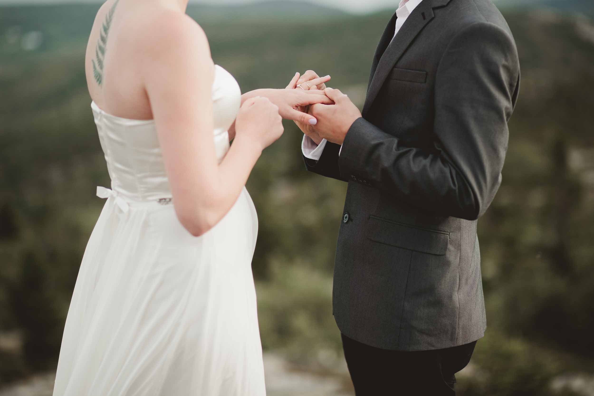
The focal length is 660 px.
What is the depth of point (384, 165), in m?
1.212
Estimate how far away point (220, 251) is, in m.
1.198
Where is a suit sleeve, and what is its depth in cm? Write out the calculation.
Pixel: (454, 131)
Endpoints: (397, 199), (515, 45)
Size in the image = √((515 - 397)² + (199 - 45)²) = 194 px
Real size ≈ 34.1 cm
Distance = focal length · real size / size in the image = 660 · 34.1 / 194 = 116.0 cm
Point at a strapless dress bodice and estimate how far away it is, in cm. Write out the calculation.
Pixel: (145, 146)
Endpoints: (108, 171), (240, 95)
Size in the image = √((240 - 108)² + (171 - 95)²) = 152 px
Real size ≈ 27.3 cm
Distance = focal length · real size / size in the image = 660 · 27.3 / 152 = 118.5 cm
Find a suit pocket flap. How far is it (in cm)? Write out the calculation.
Pixel: (407, 236)
Endpoints: (367, 226), (447, 244)
Size in the image = √((447 - 367)² + (244 - 226)²) = 82 px
Real size ≈ 15.9 cm
Distance = focal length · real size / size in the image = 660 · 15.9 / 82 = 128.0 cm
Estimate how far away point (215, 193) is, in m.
1.080
